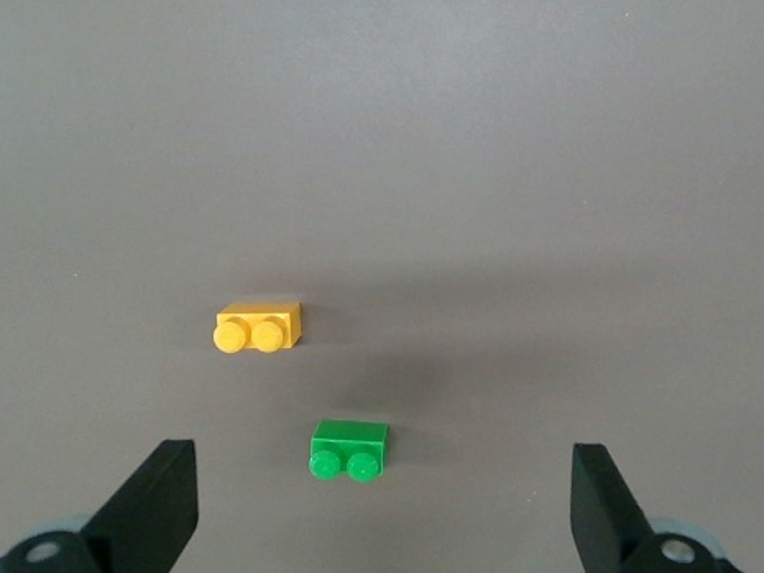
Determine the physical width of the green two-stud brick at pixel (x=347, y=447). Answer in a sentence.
The true width of the green two-stud brick at pixel (x=347, y=447) is 63 millimeters.

